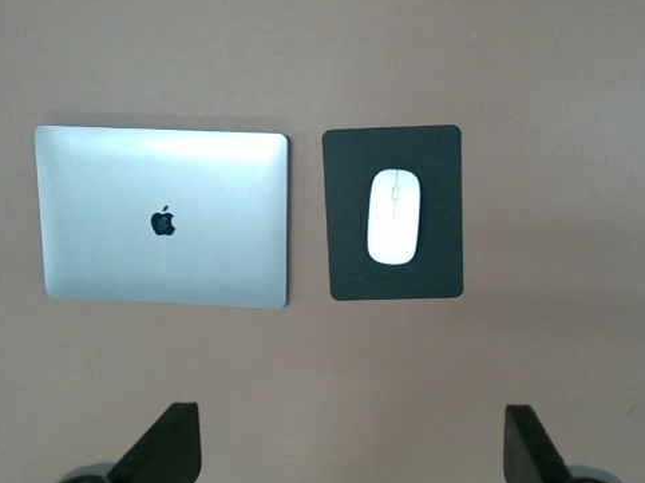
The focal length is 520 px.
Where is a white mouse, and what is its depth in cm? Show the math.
Pixel: (396, 190)
Endpoints: (390, 264), (397, 169)
Size in pixels = √((397 - 390)² + (264 - 169)²) = 95 px
Actual size ≈ 11.2 cm
Depth = focal length · actual size / size in pixels = 520 · 11.2 / 95 = 61.3 cm
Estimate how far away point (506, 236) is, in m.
0.629
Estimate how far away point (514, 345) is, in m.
0.651
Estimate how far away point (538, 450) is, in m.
0.123
